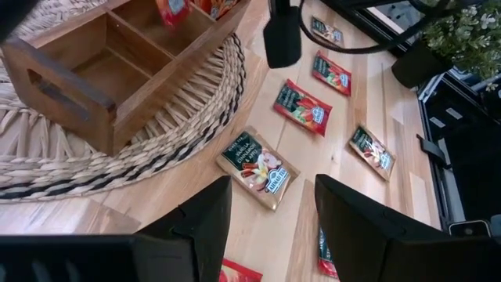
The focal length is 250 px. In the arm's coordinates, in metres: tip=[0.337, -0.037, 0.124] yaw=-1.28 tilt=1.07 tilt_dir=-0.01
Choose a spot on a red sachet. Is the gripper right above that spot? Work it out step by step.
Red sachet: at (296, 104)
Where the gripper would land: (191, 252)
Offset right in the picture ≈ 0.108 m
Offset up in the picture ≈ 0.192 m
Picture right, in the arm's axes = (cos(yaw), sin(yaw)) = (cos(-1.28), sin(-1.28)) = (0.287, -0.958)
Picture up, in the arm's axes = (-sin(yaw), cos(yaw)) = (0.958, 0.287)
Move = offset right × picture right + offset up × picture up = 0.108 × (0.287, -0.958) + 0.192 × (0.958, 0.287) = (0.215, -0.048) m
Target = tip + move = (0.337, -0.037) + (0.215, -0.048) = (0.552, -0.085) m
Length of the move = √(0.215² + (-0.048)²) = 0.220 m
Lined up (within 0.02 m)? 0.220 ≥ 0.02, so no
